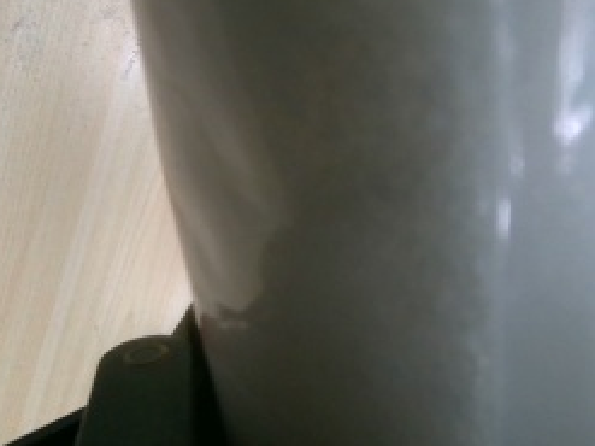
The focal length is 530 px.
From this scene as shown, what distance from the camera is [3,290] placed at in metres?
0.22

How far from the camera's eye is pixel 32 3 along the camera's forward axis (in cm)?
18.6

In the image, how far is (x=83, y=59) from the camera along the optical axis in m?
0.21

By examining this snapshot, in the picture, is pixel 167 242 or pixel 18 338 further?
pixel 167 242

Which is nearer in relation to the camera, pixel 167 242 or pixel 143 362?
pixel 143 362

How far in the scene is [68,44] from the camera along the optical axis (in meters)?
0.21

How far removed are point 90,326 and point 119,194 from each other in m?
0.07

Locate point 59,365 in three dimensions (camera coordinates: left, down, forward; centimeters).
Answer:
(11.6, 7.0, 27.3)

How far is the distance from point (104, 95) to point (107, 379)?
18.4 cm

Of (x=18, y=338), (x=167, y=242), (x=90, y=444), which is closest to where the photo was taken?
(x=90, y=444)

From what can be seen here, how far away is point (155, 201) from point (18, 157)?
0.322 ft

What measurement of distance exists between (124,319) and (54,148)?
0.13 metres

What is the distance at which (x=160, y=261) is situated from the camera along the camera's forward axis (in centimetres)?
32.8

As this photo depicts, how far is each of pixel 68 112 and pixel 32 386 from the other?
0.13 metres

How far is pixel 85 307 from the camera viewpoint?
27.6cm

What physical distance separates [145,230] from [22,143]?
10.4 centimetres

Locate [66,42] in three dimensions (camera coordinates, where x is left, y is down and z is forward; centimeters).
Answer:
(8.4, -6.7, 20.5)

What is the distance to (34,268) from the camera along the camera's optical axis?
0.23m

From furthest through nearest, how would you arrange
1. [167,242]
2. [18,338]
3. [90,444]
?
1. [167,242]
2. [18,338]
3. [90,444]

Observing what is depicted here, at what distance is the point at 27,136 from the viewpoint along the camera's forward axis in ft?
0.67

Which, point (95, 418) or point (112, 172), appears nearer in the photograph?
point (95, 418)

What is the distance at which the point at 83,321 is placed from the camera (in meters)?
0.28

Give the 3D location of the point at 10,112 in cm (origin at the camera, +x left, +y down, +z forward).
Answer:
(9.8, -3.8, 19.4)
